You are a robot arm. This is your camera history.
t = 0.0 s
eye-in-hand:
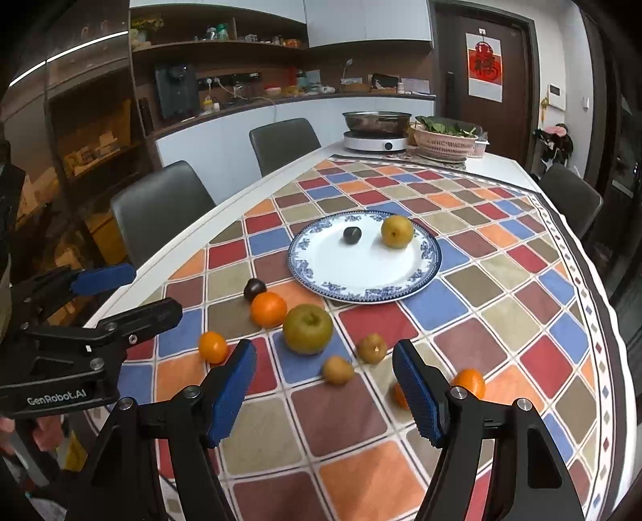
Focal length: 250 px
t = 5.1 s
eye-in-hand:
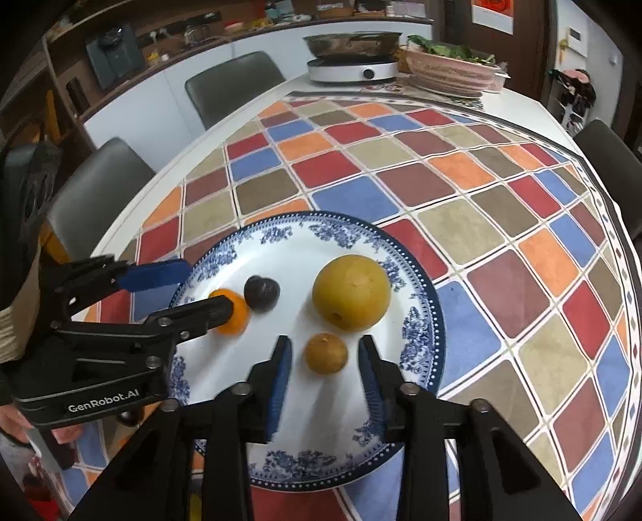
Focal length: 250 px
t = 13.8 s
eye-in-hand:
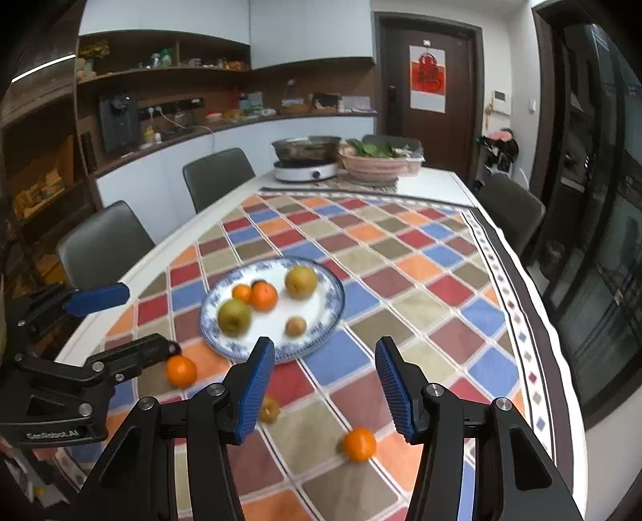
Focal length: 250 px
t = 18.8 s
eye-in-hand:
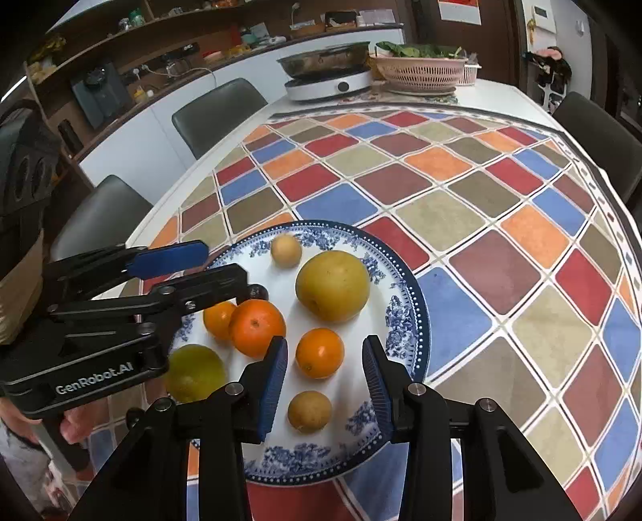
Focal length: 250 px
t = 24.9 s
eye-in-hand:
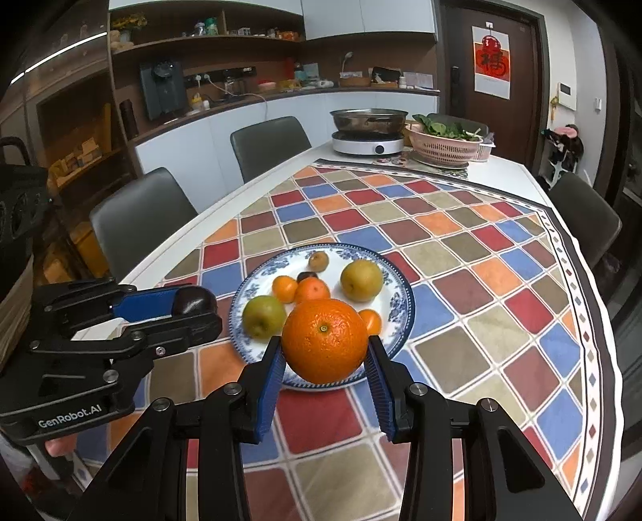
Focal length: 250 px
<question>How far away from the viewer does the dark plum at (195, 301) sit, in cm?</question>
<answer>12.4</answer>
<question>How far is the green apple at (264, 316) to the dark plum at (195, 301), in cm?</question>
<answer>11.7</answer>
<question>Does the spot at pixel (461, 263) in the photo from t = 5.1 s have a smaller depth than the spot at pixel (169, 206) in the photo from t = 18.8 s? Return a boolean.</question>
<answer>True</answer>
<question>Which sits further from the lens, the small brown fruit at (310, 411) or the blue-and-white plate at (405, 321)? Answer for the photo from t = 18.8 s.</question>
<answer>blue-and-white plate</answer>
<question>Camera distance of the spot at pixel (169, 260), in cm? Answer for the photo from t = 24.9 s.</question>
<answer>40.6</answer>
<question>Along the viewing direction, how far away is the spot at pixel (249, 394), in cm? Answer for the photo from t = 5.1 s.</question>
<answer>7.2</answer>
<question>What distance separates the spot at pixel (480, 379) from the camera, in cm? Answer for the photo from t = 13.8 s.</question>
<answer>24.1</answer>
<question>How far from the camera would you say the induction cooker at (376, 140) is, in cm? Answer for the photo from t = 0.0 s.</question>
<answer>73.9</answer>
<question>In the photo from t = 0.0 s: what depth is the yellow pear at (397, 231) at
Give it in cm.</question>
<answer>33.1</answer>
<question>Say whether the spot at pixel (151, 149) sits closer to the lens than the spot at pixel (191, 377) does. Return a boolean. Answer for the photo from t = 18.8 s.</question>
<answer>False</answer>
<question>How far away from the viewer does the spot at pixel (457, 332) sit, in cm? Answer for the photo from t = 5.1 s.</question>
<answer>15.6</answer>
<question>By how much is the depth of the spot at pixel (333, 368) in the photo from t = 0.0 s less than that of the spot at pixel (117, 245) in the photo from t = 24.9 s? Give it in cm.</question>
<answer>41.3</answer>
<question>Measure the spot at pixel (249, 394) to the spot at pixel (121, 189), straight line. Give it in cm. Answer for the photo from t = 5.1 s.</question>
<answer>81.1</answer>
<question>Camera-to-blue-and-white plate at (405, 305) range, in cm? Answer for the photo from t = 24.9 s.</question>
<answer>26.7</answer>
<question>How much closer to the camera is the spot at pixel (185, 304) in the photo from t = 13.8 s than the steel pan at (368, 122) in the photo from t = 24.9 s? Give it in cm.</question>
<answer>25.1</answer>
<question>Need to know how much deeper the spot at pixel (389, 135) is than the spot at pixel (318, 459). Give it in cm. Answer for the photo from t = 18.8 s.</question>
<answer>21.5</answer>
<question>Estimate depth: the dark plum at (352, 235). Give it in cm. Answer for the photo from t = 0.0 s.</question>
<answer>36.2</answer>
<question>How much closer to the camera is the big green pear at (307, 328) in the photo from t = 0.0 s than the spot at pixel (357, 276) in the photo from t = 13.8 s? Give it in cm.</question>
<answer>19.3</answer>
